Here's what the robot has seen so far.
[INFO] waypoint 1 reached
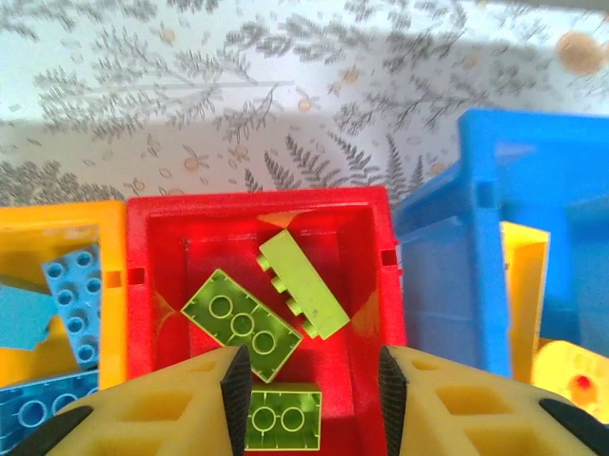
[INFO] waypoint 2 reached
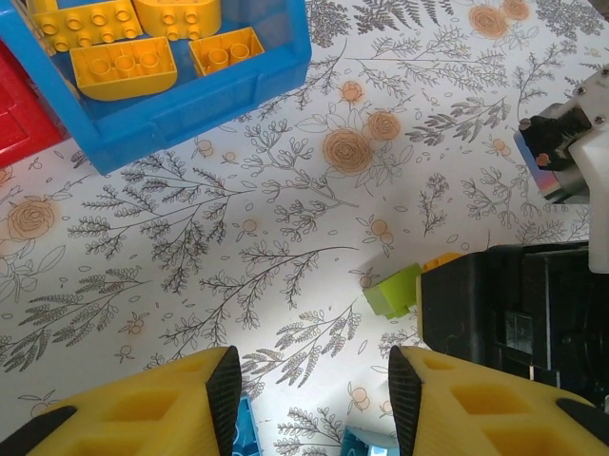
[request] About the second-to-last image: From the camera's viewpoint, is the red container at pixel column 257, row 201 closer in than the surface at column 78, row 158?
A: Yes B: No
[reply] A
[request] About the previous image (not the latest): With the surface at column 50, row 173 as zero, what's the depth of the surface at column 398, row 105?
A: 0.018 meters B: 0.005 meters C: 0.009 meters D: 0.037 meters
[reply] D
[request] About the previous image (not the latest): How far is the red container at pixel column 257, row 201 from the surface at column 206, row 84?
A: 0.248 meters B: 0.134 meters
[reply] B
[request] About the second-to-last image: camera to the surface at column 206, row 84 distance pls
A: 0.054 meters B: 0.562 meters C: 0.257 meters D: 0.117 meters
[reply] C
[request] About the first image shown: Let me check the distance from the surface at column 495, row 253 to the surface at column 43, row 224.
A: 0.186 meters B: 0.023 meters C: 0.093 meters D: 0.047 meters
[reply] A
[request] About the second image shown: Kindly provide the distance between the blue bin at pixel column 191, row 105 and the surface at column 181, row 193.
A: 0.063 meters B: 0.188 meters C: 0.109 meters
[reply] A
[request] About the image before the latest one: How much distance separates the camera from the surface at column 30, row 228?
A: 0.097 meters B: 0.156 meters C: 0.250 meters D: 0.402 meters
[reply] B
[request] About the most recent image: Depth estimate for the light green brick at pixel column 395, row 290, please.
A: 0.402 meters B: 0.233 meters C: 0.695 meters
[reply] B
